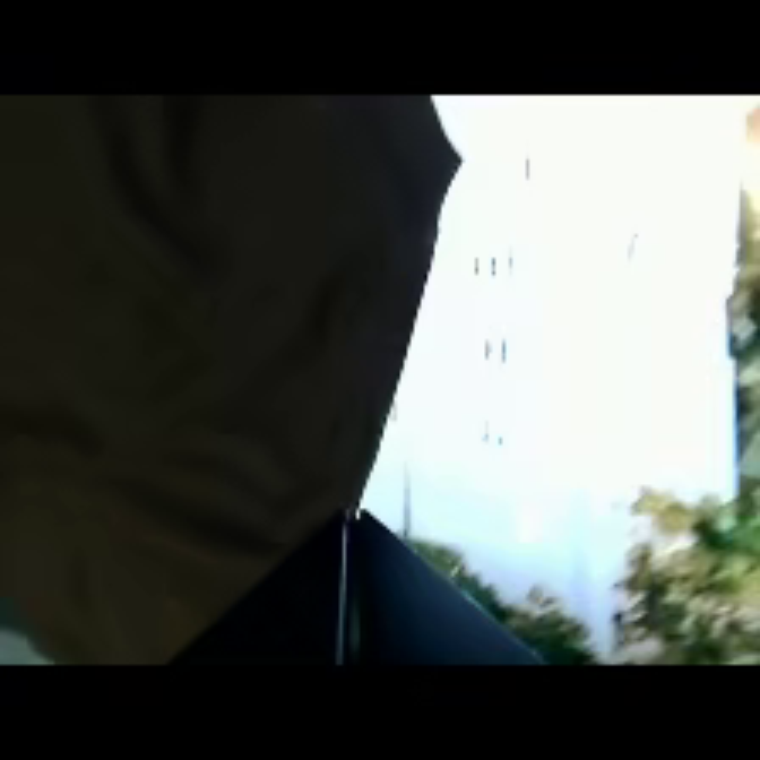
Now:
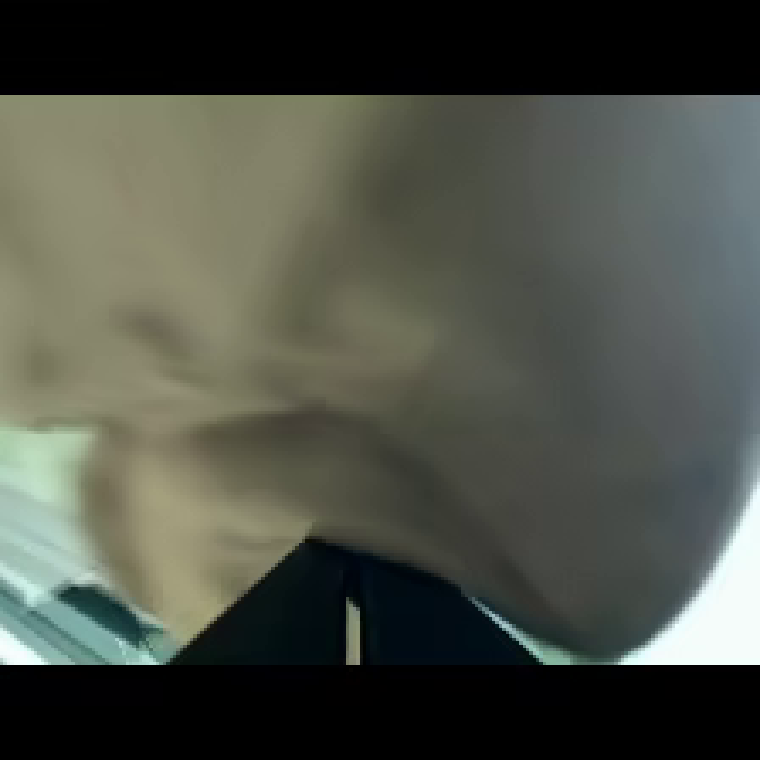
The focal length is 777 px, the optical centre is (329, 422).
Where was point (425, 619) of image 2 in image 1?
on the gripper
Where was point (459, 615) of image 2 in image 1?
on the gripper
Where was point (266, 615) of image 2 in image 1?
on the gripper
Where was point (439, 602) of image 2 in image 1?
on the gripper
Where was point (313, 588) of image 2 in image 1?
on the gripper
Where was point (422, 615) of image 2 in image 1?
on the gripper
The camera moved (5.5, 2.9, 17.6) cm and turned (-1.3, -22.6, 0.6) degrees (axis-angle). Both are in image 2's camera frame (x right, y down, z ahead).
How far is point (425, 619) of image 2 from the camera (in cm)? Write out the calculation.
In image 1: it moves with the camera, so can't triangulate
Estimated depth ≈ 14.1 cm
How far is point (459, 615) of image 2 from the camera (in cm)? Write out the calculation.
In image 1: it moves with the camera, so can't triangulate
Estimated depth ≈ 14.2 cm
